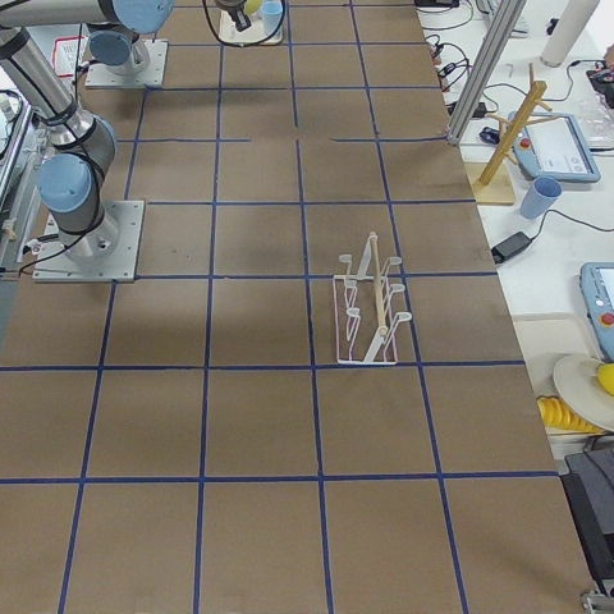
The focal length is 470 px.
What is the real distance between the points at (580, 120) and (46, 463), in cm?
183.3
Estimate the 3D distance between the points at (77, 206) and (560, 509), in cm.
116.6
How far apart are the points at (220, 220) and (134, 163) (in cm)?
33.4
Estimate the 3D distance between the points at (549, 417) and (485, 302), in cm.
28.7
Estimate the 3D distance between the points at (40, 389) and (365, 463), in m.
0.713
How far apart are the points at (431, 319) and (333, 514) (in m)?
0.499
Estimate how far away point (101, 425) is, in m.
1.001
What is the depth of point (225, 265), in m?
1.193
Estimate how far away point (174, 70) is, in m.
1.573
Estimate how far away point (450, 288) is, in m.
1.156
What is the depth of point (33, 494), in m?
0.932
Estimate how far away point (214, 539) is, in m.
0.890
